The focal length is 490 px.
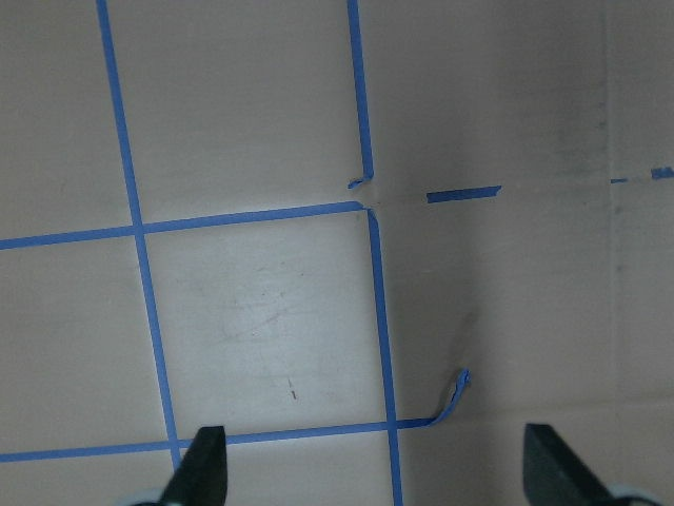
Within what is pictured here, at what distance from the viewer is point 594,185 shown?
48.8cm

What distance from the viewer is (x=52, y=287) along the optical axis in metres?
0.514

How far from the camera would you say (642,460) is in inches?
20.90

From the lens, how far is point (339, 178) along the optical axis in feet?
1.612

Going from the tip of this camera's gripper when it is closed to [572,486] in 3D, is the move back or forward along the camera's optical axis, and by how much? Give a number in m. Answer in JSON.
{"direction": "back", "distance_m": 0.045}

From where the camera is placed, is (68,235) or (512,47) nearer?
(512,47)

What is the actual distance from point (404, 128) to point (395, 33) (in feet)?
0.295

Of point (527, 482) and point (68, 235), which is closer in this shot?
point (527, 482)

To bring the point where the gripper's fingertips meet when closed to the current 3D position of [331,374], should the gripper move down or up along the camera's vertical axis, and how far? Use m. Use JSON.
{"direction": "down", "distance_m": 0.073}

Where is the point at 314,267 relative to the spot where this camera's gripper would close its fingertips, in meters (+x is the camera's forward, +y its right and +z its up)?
(0.345, -0.040, 0.043)

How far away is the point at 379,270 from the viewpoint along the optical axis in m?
0.505

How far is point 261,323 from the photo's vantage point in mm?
516

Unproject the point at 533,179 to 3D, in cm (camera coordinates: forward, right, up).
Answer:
(48.8, 19.2, 7.3)

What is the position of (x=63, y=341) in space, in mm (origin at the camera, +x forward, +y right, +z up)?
(523, -299, -95)

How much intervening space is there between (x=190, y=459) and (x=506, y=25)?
479mm

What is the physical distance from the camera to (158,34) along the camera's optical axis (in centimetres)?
47.4

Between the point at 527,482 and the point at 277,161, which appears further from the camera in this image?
the point at 277,161

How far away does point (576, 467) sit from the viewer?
11.9 centimetres

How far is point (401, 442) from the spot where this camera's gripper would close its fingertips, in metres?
0.405

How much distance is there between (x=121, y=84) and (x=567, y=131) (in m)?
0.443

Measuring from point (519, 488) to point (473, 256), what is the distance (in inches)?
10.52

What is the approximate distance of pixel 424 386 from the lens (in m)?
0.523

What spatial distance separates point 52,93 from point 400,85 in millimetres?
347

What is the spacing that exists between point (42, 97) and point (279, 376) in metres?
0.372

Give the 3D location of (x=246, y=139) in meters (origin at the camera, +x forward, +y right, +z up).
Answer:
(0.487, -0.095, 0.113)
